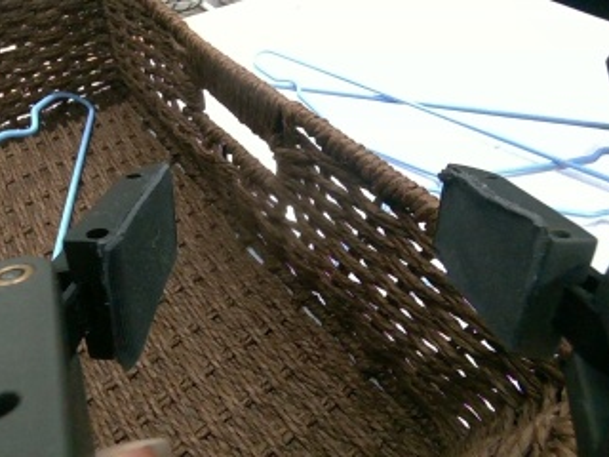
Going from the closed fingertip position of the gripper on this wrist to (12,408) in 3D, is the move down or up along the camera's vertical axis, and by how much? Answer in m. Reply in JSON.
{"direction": "down", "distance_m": 0.028}

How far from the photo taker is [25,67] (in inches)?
11.77

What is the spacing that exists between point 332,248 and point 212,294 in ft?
0.28

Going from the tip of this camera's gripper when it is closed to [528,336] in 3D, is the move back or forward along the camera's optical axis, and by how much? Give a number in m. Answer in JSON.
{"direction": "back", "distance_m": 0.022}

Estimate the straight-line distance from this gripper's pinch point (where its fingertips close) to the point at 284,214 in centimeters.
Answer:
10.7

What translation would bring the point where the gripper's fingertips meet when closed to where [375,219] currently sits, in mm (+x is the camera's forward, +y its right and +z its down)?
(57, 30, 1)

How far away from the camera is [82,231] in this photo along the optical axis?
0.08 metres

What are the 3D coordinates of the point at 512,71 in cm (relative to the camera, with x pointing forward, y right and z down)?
(43.2, 21.2, -16.0)

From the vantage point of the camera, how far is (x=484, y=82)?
41.5 cm

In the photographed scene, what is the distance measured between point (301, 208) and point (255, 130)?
0.05 metres

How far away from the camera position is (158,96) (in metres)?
0.28

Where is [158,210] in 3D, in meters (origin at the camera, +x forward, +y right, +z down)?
(0.099, -0.036, -0.004)

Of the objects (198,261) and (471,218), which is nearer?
(471,218)

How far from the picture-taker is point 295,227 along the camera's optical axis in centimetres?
21.0

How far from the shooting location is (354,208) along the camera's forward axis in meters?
0.17

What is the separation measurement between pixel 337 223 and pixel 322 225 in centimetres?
1.1

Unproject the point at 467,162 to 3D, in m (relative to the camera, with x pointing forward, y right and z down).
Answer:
(0.337, 0.129, -0.052)

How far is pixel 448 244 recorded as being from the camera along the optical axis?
0.369 ft

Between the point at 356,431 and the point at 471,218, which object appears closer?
the point at 471,218

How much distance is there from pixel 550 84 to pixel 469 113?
0.353 ft

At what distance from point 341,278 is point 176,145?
0.18 metres

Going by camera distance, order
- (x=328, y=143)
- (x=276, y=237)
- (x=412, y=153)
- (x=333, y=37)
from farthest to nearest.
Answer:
(x=333, y=37) > (x=412, y=153) > (x=276, y=237) > (x=328, y=143)

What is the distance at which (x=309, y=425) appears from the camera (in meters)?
0.20

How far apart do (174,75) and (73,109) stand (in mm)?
139

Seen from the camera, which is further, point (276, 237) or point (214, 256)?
point (214, 256)

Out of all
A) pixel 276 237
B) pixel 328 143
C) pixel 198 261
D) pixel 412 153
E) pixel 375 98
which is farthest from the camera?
pixel 375 98

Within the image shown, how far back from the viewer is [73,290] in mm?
75
